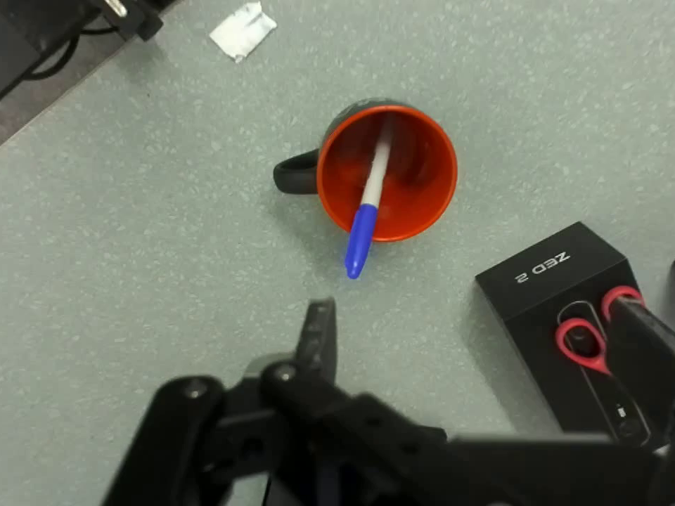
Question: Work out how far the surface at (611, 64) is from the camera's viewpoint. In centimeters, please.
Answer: 37.7 centimeters.

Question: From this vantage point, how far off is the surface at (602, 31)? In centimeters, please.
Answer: 36.8 centimeters.

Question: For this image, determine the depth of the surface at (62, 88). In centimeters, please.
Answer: 41.1 centimeters.

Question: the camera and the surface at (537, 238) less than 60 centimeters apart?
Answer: Yes.

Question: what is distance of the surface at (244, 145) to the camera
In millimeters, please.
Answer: 398 millimeters.

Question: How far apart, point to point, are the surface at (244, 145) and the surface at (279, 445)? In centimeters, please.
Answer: 31.3 centimeters.

